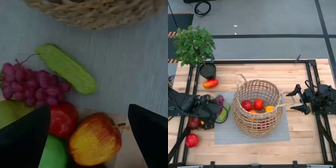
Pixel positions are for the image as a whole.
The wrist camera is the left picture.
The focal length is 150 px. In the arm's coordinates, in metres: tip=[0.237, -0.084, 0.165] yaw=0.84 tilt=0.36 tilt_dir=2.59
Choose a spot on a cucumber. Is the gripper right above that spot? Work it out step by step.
Cucumber: at (66, 68)
Where the gripper would land: (90, 96)
Gap right in the picture ≈ -0.041 m
Gap up in the picture ≈ 0.048 m
Picture right, in the arm's axes = (cos(yaw), sin(yaw)) = (cos(0.84), sin(0.84)) = (0.667, 0.745)
Picture up, in the arm's axes = (-sin(yaw), cos(yaw)) = (-0.745, 0.667)
Move = gap right * picture right + gap up * picture up = -0.041 * (0.667, 0.745) + 0.048 * (-0.745, 0.667) = (-0.063, 0.001) m
Target = tip + move = (0.237, -0.084) + (-0.063, 0.001) = (0.174, -0.083) m
Distance to move = sqrt((-0.063)^2 + 0.001^2) = 0.063 m
Lined up (within 0.02 m)? 0.063 >= 0.02, so no
